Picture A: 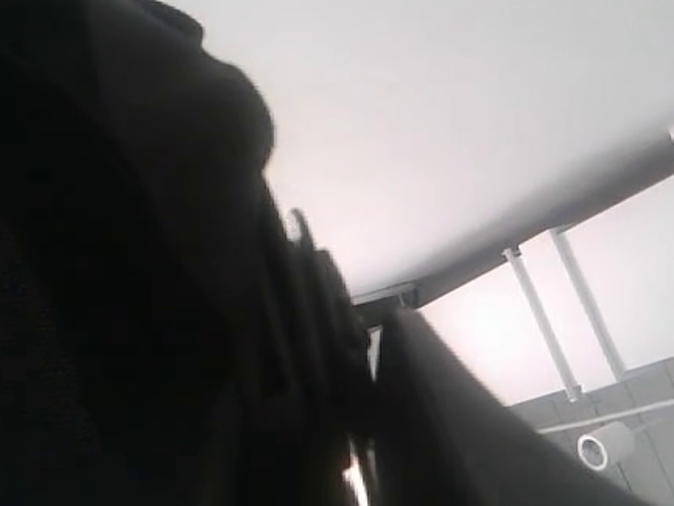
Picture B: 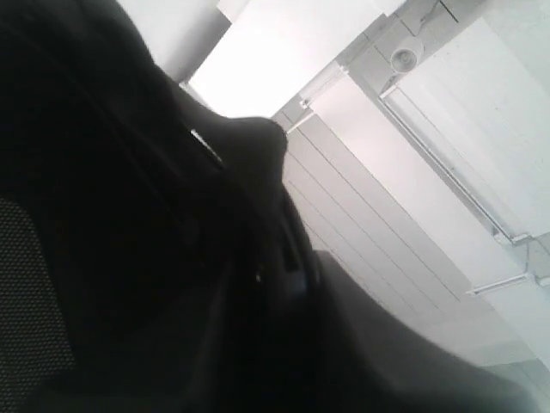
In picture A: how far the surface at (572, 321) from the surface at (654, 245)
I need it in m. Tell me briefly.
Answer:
0.58 m or so.
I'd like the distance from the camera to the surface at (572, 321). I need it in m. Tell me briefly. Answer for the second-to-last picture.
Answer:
Estimated at 3.56 m.
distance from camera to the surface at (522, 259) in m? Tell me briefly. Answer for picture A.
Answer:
Close to 3.69 m.
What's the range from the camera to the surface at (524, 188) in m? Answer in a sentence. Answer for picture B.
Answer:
It's roughly 2.32 m from the lens.
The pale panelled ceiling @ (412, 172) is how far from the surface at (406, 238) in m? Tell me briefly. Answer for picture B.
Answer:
roughly 1.41 m
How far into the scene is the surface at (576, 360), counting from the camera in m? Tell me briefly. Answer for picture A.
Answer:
About 3.61 m from the camera.
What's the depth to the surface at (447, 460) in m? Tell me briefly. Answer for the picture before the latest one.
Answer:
Maybe 0.08 m.
